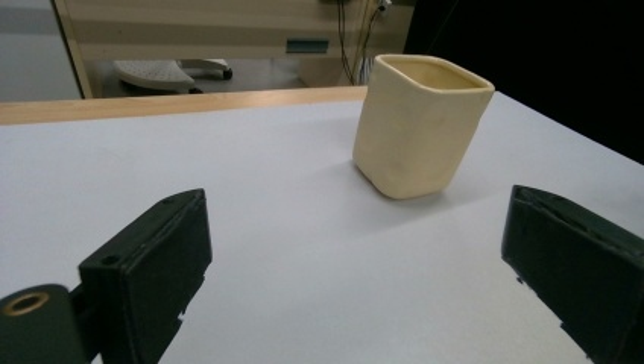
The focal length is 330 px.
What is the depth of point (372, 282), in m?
0.229
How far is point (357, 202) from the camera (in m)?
0.296
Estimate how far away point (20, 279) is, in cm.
19.2
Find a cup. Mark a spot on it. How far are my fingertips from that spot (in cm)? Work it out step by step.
Where the fingertips would meet: pixel (350, 204), depth ≈ 11.4 cm
Cup: pixel (416, 125), depth ≈ 25.2 cm
Ahead = object depth - fingertip depth = 25.2 - 11.4 = 13.8 cm
Right of the fingertips ≈ 6.3 cm
Down from the fingertips ≈ -5.1 cm
Straight-line distance = √(ahead² + right² + down²) = √(13.8² + 6.3² + (-5.1)²) = 16.0 cm
